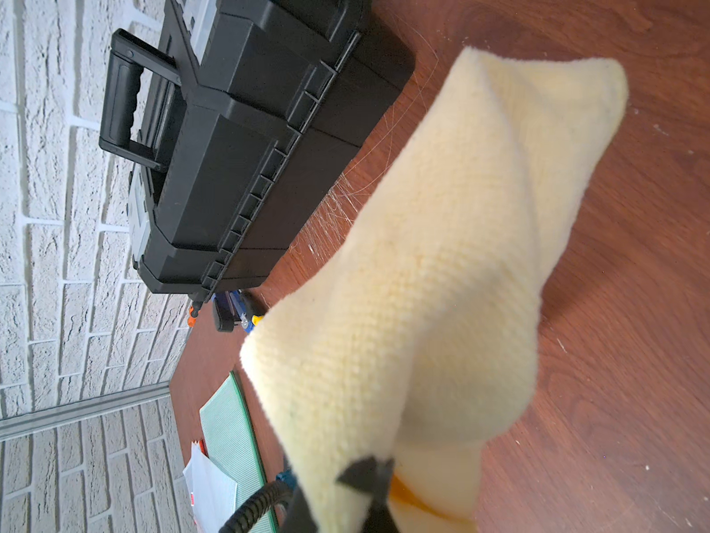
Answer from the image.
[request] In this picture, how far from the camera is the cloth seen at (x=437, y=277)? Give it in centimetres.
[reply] 6.6 cm.
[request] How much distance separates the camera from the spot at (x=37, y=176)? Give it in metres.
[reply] 0.406 m.
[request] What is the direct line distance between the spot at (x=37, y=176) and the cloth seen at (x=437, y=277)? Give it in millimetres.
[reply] 594 mm.
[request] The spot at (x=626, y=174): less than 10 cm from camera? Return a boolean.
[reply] False
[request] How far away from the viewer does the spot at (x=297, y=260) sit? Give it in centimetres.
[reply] 44.4 cm.
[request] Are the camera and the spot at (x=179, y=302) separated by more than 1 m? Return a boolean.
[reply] False
